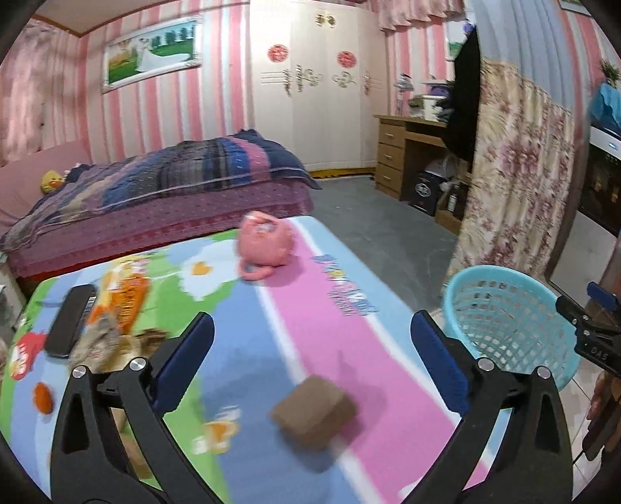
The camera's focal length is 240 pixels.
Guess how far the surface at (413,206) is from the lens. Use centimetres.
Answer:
189
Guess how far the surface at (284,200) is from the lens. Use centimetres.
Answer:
110
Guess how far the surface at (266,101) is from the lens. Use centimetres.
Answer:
200
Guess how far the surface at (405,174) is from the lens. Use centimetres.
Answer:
187
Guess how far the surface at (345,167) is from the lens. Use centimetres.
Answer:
264
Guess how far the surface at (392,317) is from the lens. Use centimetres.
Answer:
28
